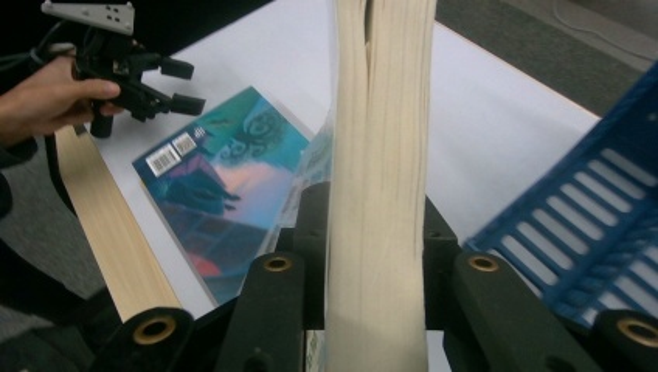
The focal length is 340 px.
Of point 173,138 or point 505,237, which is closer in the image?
point 505,237

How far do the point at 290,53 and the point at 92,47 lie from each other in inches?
9.95

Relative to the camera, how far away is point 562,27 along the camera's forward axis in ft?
4.498

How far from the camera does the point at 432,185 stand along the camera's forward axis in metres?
0.381

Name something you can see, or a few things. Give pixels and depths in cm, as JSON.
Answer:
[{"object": "cream page block", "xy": [380, 155], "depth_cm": 7.7}]

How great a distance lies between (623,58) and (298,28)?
4.555ft

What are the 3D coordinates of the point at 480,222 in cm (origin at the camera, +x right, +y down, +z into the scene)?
(16.0, 3.8, 35.6)

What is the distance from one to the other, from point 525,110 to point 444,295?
0.418 m

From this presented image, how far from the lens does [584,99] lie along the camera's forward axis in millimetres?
1206

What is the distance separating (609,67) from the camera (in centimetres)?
125.3

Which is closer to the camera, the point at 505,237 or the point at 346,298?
the point at 346,298

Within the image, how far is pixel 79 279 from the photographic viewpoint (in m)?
1.112

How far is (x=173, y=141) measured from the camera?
1.275 feet

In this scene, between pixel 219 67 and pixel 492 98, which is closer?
pixel 492 98

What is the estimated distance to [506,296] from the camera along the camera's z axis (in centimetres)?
6.2

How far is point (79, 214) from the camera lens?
0.431 m

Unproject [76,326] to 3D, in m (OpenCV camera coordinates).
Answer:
(-0.346, 0.193, 0.460)

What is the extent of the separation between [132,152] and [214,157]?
15.5 cm
